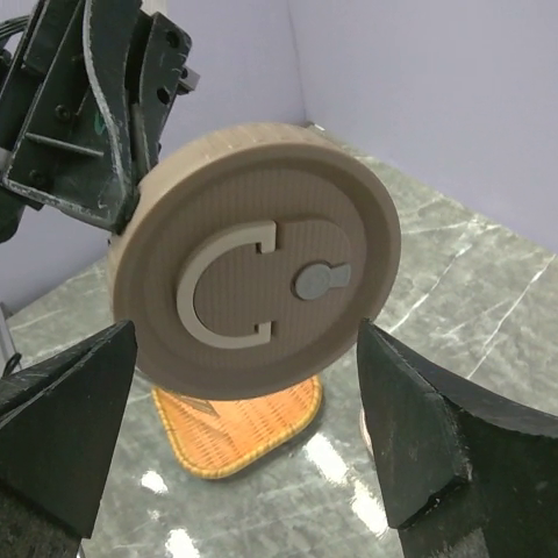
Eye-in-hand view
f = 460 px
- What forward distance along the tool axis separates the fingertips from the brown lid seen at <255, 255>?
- 2.9cm
